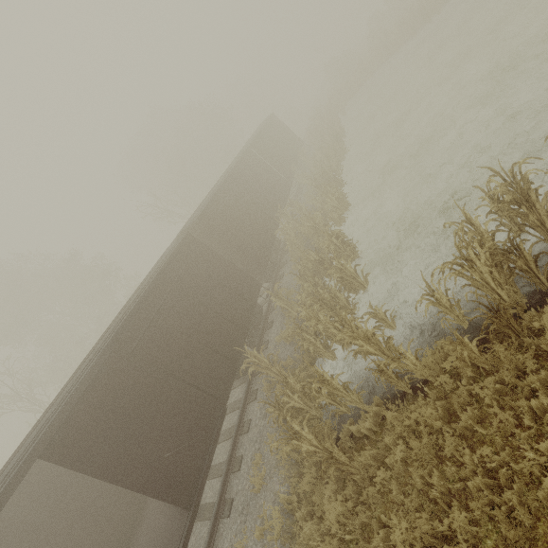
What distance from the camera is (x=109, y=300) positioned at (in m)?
31.7

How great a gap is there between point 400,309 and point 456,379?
9.16 ft

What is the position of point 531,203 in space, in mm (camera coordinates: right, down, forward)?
(4707, -1280, 5383)

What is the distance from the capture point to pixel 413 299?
320 inches

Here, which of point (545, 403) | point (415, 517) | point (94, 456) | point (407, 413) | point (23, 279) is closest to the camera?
point (545, 403)

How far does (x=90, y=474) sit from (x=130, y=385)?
1886mm

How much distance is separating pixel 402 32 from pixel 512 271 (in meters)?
29.9

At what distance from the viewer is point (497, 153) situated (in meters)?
9.09

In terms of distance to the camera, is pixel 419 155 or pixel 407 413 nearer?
pixel 407 413

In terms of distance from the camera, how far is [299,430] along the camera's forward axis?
20.7 ft

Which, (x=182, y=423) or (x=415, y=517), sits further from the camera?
(x=182, y=423)

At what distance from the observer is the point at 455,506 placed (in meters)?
4.34

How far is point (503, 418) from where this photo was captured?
447 cm

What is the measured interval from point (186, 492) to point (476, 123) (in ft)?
48.8

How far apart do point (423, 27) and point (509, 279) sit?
28.7 meters

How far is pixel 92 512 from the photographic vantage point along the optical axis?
8437 mm

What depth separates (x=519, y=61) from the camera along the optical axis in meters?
11.2

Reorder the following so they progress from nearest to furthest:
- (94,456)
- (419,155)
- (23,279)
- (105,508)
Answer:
(94,456) → (105,508) → (419,155) → (23,279)

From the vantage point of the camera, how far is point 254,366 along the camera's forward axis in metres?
9.25

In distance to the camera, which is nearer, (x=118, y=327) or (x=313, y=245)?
(x=118, y=327)

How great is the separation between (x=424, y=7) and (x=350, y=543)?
32.0m
